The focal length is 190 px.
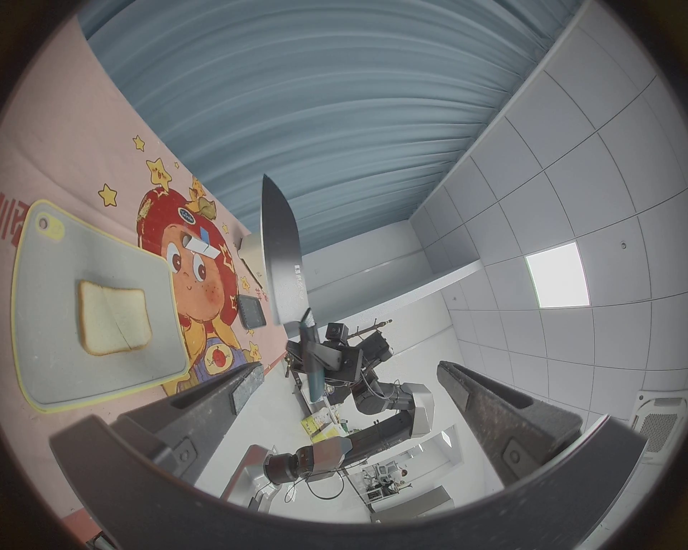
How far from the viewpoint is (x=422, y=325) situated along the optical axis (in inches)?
117.27

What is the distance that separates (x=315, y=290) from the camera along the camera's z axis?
2.961 metres

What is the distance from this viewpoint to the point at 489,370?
2300 mm

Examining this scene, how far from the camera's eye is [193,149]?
0.685 m

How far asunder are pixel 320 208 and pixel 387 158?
820 mm

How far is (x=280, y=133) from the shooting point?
2.833ft

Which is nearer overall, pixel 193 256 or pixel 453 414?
pixel 193 256

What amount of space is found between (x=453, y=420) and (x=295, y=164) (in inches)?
185.99

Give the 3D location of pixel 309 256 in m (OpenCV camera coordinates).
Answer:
(-0.568, -0.276, 3.027)

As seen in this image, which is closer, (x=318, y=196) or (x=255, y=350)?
(x=255, y=350)

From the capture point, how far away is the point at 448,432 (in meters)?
2.702

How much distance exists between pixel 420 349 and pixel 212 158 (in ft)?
11.628

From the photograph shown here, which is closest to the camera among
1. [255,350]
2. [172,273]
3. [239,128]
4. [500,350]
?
[172,273]

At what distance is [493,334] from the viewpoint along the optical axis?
2.112 metres

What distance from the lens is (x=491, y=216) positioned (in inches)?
64.97

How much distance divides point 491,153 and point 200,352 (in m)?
2.392

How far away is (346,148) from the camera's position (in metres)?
1.174

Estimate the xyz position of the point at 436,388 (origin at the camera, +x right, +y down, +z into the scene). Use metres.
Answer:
(1.693, 2.097, 2.841)

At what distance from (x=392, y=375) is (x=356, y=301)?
4.628 ft

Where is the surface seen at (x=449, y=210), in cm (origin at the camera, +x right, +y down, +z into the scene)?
(142.2, -85.7, 222.0)

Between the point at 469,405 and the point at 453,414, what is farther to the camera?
the point at 453,414

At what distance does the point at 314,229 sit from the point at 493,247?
7.052 ft

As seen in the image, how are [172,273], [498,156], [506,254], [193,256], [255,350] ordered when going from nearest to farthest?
[172,273], [193,256], [255,350], [498,156], [506,254]
